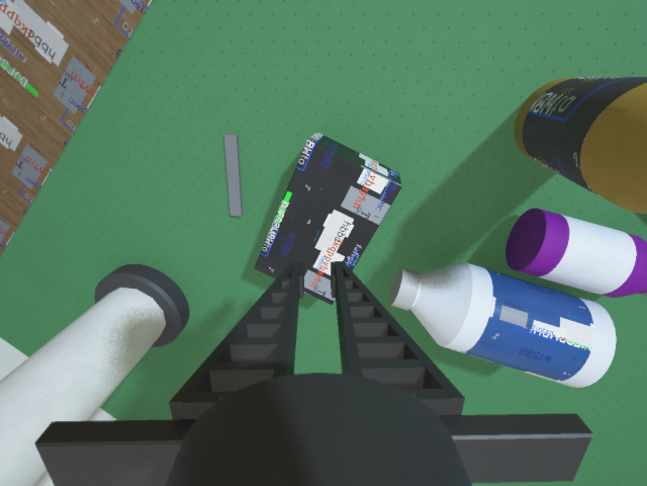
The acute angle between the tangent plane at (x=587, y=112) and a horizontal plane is 90°.
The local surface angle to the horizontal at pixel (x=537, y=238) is 90°.
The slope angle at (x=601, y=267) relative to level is 7°.
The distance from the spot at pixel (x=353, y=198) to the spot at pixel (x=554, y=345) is 0.164 meters.
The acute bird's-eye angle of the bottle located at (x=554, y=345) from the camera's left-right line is 15°.
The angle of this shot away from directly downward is 27°.
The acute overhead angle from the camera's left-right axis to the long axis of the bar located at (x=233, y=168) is 87°.
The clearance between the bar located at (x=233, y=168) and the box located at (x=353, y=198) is 0.030 meters.
